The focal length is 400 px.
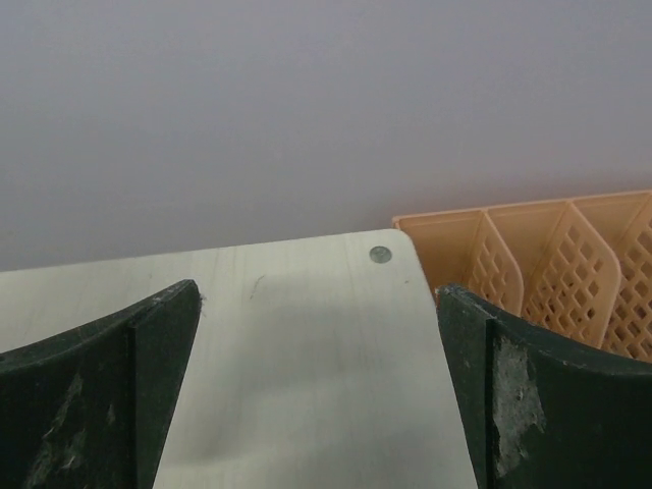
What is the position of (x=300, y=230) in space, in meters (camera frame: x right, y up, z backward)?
(-0.032, 0.010, -0.383)

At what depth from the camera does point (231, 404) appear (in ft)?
0.554

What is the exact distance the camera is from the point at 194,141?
0.997 ft

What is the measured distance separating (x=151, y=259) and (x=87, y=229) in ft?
0.551

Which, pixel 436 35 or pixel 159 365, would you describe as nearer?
pixel 159 365

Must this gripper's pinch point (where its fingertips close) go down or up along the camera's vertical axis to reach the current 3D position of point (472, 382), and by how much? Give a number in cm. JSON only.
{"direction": "down", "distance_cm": 2.4}

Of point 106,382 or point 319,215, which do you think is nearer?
point 106,382

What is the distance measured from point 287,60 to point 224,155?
0.294 feet

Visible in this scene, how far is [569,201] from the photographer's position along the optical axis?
36.3 centimetres

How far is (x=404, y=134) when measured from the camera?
0.321 m

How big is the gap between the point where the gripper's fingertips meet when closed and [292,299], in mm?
61

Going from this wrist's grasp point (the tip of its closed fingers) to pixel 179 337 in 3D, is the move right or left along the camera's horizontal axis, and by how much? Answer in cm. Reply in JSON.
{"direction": "left", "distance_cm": 4.6}

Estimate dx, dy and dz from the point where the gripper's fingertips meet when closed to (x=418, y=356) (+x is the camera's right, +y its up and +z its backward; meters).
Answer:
(0.041, -0.035, -0.032)

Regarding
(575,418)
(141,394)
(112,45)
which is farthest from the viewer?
(112,45)

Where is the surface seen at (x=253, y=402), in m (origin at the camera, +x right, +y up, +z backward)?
(-0.034, -0.068, -0.169)

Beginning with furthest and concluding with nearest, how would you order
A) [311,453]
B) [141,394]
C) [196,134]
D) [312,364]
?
[196,134] → [312,364] → [311,453] → [141,394]

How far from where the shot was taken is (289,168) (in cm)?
33.2

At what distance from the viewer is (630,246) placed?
398 mm

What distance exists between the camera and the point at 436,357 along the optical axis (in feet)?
0.592

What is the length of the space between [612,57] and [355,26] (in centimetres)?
19.1

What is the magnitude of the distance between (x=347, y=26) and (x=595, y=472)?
0.264 meters

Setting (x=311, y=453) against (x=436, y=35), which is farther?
(x=436, y=35)

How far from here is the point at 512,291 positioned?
12.75 inches

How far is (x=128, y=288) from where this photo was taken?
8.43 inches

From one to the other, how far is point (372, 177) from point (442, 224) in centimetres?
7.7

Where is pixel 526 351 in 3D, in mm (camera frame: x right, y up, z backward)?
(42, -24, -87)

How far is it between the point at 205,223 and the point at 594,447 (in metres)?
0.340
